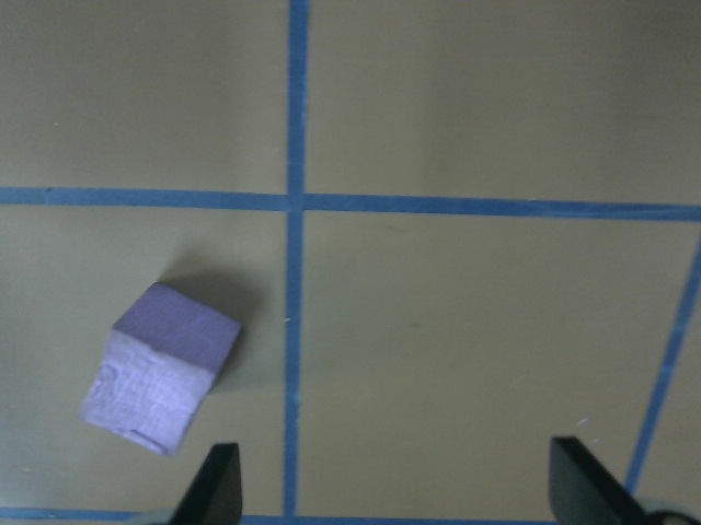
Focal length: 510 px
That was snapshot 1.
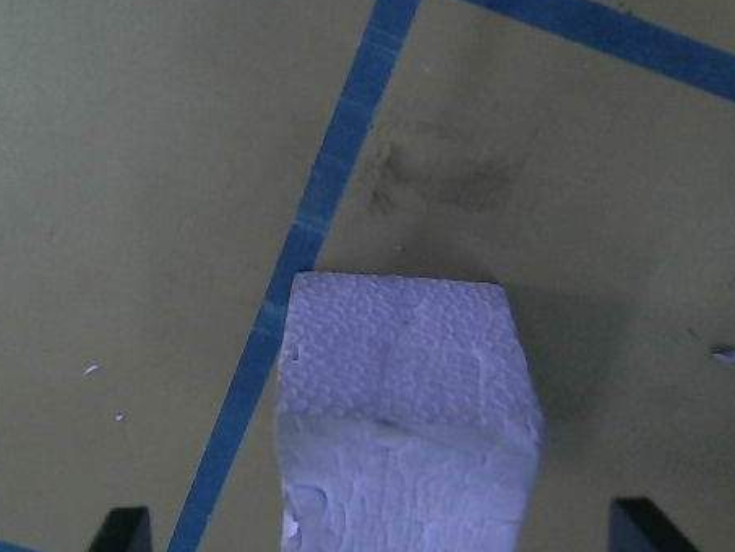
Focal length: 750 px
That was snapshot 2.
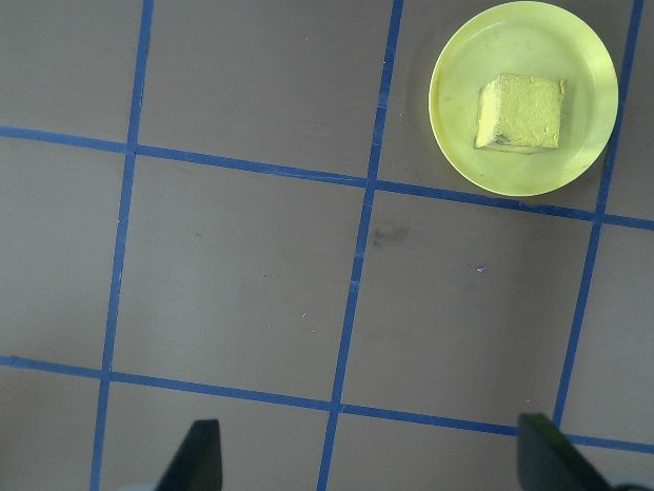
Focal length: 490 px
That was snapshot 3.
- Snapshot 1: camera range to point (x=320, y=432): 0.345 m
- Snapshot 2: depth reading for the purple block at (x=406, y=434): 0.163 m
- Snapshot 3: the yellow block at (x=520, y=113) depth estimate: 0.423 m
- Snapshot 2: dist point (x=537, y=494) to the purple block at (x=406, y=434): 0.108 m
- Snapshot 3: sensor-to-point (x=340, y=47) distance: 0.478 m
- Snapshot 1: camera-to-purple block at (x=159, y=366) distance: 0.255 m
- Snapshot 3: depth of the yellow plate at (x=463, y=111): 0.483 m
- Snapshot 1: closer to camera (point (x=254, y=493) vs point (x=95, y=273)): point (x=95, y=273)
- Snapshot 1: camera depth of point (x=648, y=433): 0.347 m
